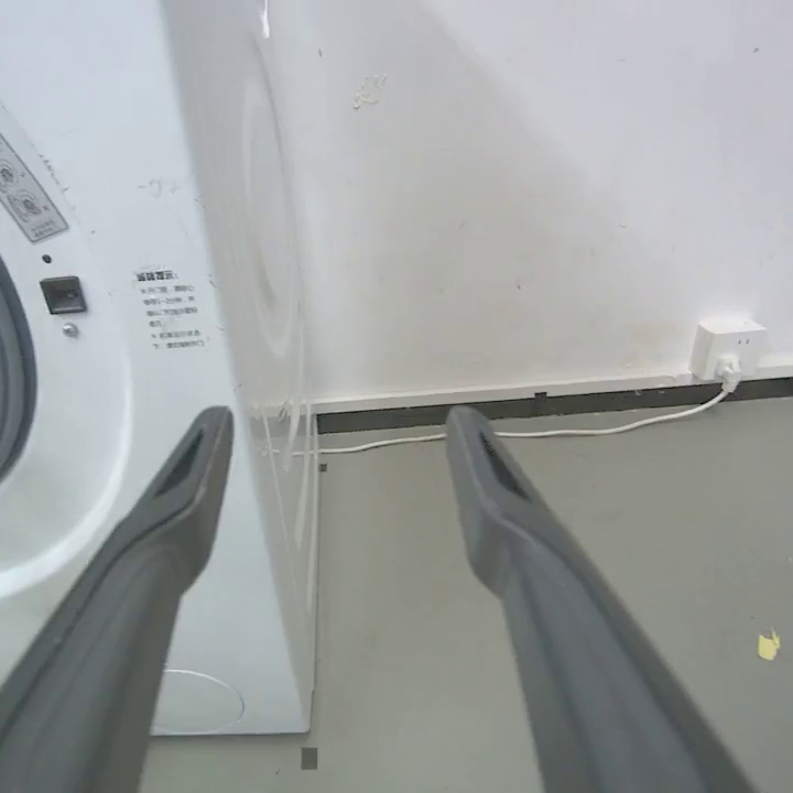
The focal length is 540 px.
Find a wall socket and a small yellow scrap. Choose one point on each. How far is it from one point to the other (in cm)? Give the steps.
Wall socket: at (729, 337), depth ≈ 84.5 cm
Small yellow scrap: at (769, 642), depth ≈ 56.3 cm
Difference across the image ≈ 39.5 cm
Depth difference = 84.5 - 56.3 = 28.2 cm
Straight-line distance = √(difference across the image² + depth difference²) = √(39.5² + 28.2²) = 48.5 cm
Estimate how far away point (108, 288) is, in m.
0.29
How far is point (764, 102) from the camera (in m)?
0.71
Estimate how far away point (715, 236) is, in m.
0.80
